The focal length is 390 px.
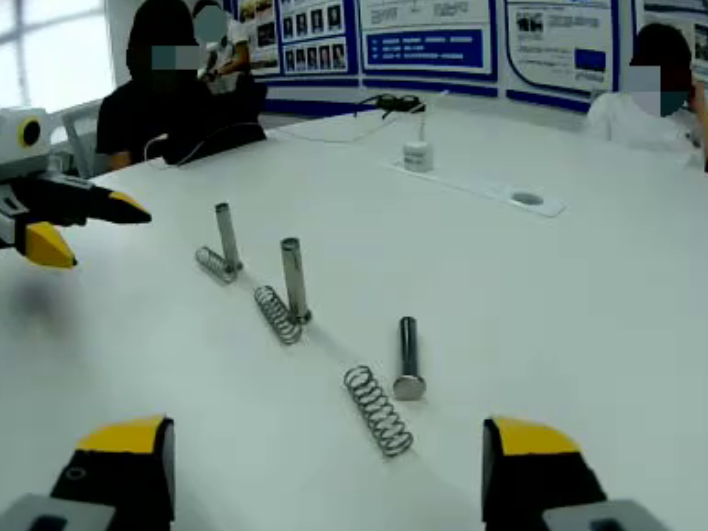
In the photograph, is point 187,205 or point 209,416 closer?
point 209,416

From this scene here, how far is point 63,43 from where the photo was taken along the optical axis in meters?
2.87

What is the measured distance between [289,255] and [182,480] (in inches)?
5.49

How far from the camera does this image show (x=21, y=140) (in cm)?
20.7

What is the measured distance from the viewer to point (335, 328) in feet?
0.80

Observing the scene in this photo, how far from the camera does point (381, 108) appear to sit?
1104 millimetres

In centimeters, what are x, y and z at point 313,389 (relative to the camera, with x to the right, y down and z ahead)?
(-2.1, 6.7, 20.1)

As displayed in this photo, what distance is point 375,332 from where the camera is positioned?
241mm

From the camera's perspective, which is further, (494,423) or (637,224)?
(637,224)

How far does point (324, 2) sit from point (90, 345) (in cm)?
338.1

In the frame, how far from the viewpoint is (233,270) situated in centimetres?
30.8

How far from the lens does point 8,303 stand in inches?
10.38

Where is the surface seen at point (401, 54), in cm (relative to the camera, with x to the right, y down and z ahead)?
(35.8, -149.4, 243.9)

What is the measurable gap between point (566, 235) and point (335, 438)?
0.30 meters

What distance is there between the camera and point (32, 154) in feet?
0.73

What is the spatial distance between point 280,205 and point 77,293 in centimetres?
24.6

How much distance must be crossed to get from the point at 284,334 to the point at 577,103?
2151 mm

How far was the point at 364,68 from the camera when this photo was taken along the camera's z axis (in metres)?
2.76

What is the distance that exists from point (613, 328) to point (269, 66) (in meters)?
4.21

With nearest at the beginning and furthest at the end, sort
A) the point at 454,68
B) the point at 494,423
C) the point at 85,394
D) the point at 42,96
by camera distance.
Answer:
the point at 494,423 < the point at 85,394 < the point at 454,68 < the point at 42,96

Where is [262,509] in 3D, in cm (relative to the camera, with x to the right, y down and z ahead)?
(-3.7, 10.4, 13.7)

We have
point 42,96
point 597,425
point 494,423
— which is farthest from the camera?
point 42,96
